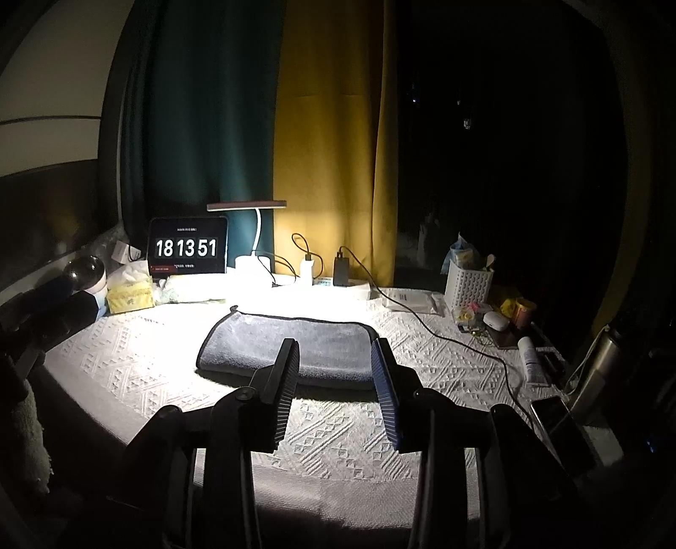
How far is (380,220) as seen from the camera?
24.73 inches

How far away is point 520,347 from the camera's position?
422 millimetres

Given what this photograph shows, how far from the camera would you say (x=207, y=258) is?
657 millimetres

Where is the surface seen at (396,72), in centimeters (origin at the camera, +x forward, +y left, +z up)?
(44.6, -13.2, 45.4)

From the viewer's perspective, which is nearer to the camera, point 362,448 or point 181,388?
point 362,448

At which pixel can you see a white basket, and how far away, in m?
[468, 288], 0.577 m

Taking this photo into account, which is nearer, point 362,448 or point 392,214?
point 362,448

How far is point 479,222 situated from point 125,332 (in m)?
0.909

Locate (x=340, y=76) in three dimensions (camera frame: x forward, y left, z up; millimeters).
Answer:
(478, -7, 459)

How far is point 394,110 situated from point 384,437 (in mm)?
620

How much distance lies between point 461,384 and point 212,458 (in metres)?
0.416

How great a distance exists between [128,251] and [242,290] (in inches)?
13.45

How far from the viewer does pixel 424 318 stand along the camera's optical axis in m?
0.576

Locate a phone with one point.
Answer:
[559, 427]

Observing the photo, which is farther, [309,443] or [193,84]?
[193,84]

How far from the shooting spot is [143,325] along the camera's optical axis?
43.4 centimetres

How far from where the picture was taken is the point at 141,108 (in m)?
0.504

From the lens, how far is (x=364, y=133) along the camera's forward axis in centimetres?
53.6

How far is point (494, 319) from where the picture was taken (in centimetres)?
50.7
